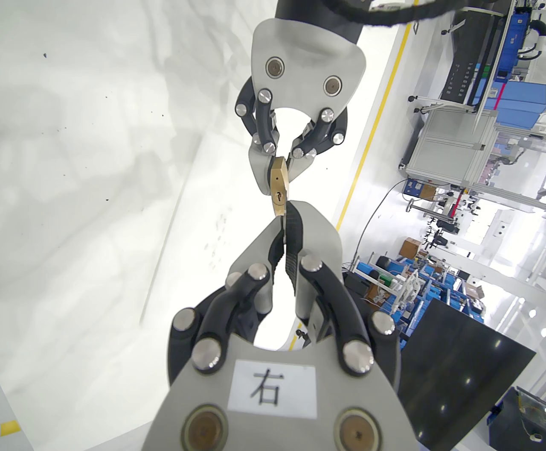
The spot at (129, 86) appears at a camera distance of 0.19 metres.
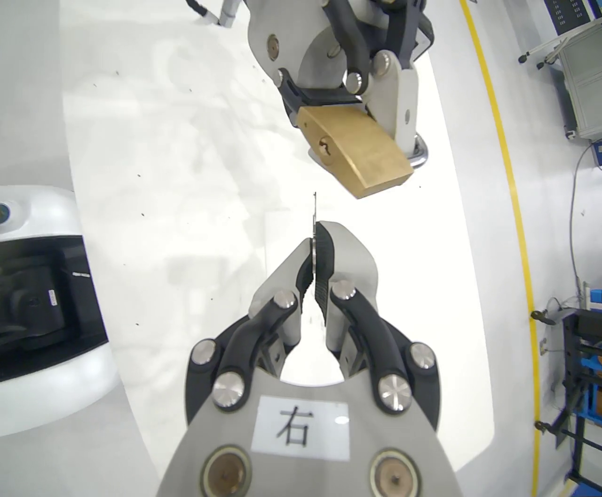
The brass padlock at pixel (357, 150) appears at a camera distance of 0.09 metres.
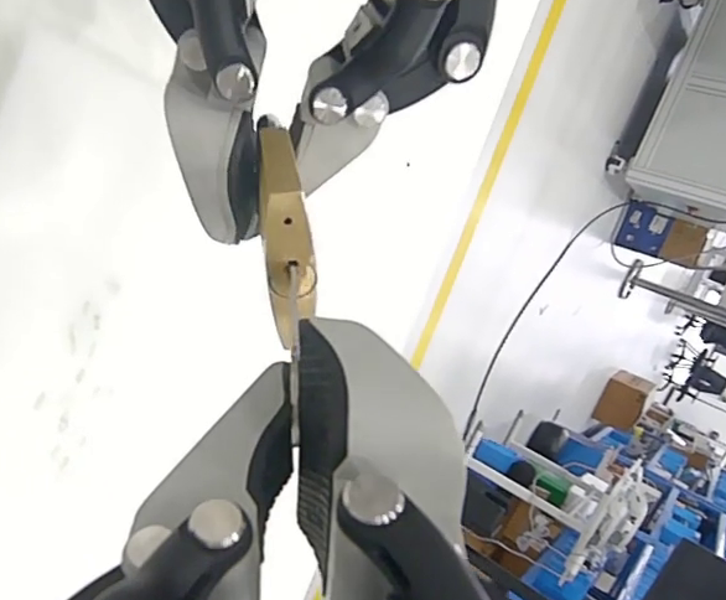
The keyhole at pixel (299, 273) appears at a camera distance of 0.14 metres.
